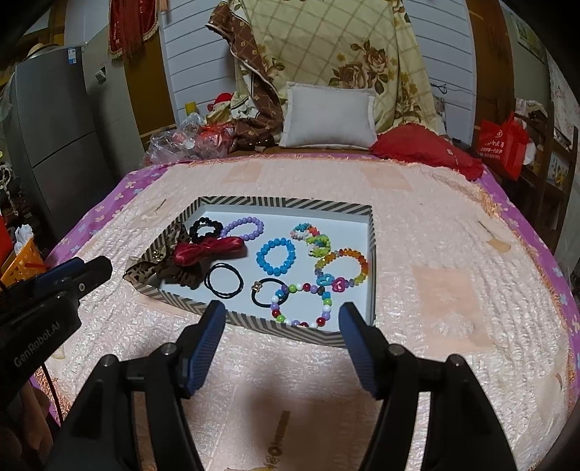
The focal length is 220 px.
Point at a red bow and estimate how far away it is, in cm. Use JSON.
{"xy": [186, 254], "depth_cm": 28.3}
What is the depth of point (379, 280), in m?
0.264
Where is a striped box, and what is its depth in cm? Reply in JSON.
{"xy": [297, 207], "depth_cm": 37.4}
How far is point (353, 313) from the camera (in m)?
0.096
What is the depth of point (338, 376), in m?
0.184
